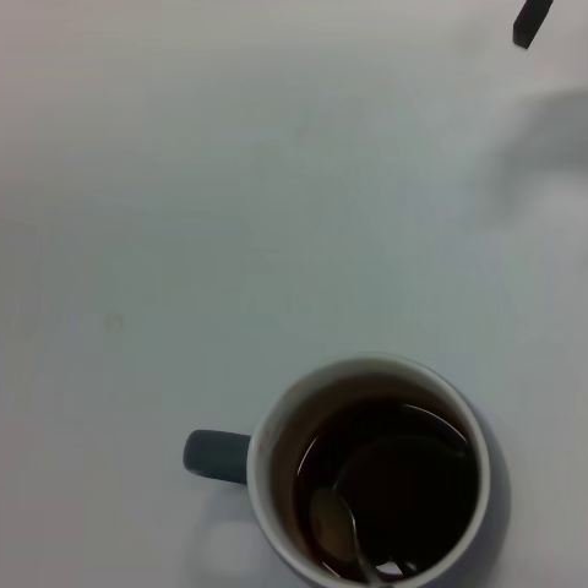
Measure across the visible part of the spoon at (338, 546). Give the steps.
Physical size ≈ 1.5 cm
Edge pixels: (326, 554), (357, 536)
Size in the image = sqrt((357 - 326)^2 + (554 - 536)^2) = 36 px
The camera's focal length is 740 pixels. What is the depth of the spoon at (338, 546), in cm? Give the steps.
Distance from the camera = focal length * physical size / size in the image = 740 * 1.5 / 36 = 30.8 cm
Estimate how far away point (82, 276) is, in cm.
41.3
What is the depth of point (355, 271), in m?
0.36
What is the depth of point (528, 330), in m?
0.33
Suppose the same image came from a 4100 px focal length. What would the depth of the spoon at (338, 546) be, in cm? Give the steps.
Distance from the camera = focal length * physical size / size in the image = 4100 * 1.5 / 36 = 170.8 cm
